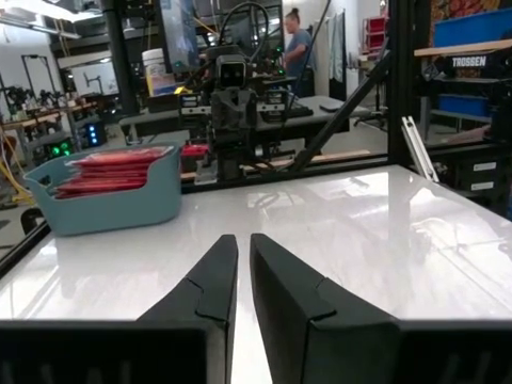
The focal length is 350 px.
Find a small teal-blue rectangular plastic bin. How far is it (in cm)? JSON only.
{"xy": [146, 206], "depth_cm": 59.7}
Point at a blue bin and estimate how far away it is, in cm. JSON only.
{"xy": [482, 27], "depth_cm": 247.9}
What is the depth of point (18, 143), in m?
4.729
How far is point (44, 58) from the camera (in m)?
4.983
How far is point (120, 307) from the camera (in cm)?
40.3
